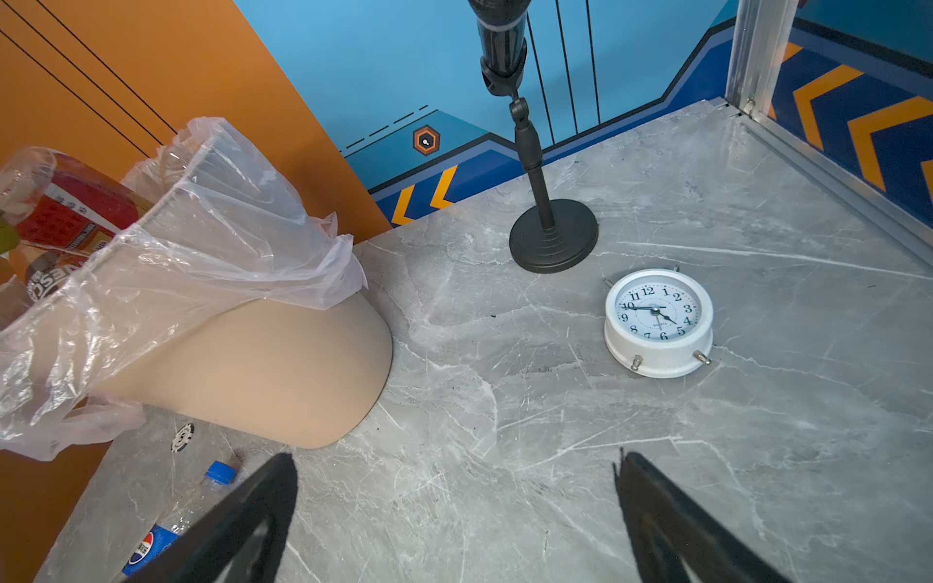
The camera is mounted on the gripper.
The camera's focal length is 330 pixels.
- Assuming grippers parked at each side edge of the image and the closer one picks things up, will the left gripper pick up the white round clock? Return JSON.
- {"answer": "no"}
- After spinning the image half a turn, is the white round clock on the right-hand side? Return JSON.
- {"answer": "no"}
